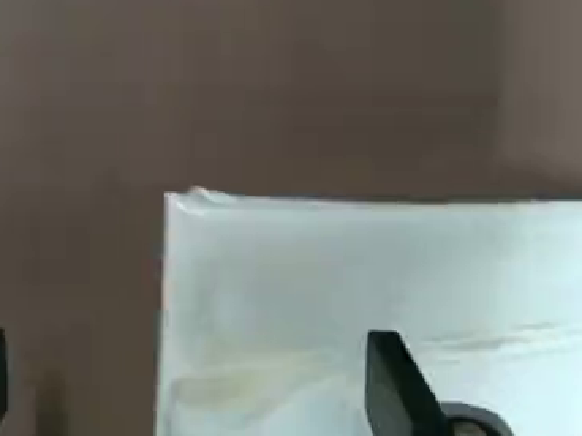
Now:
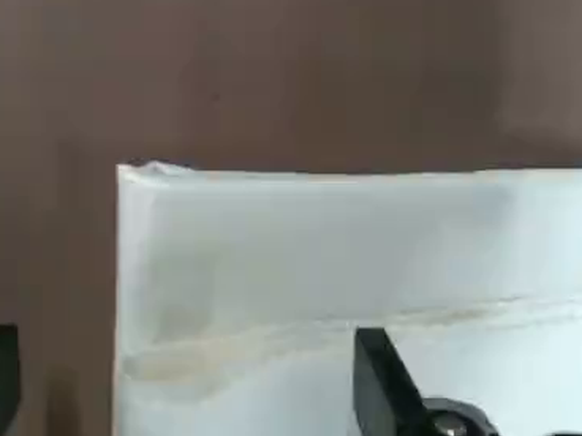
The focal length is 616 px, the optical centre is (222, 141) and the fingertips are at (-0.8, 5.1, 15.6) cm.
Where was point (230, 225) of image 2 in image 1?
[265, 251]
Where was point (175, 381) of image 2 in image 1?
[218, 402]
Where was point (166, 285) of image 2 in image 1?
[208, 310]
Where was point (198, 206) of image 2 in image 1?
[235, 232]
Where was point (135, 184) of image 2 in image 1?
[181, 210]
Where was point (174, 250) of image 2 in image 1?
[215, 276]
